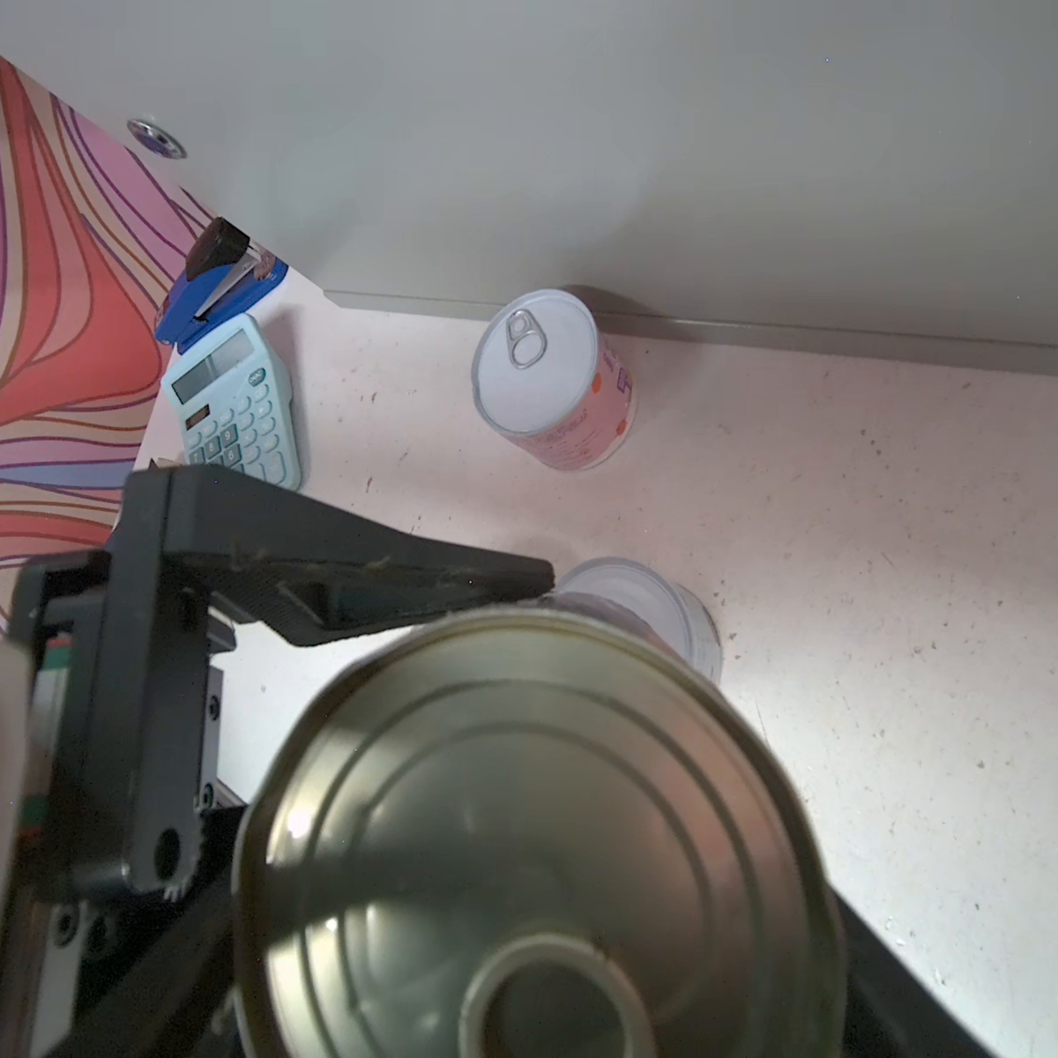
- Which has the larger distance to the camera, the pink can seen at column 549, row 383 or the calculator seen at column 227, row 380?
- It's the calculator.
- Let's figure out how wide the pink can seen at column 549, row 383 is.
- About 7.1 centimeters.
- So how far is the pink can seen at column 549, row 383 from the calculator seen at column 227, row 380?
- Close to 33.1 centimeters.
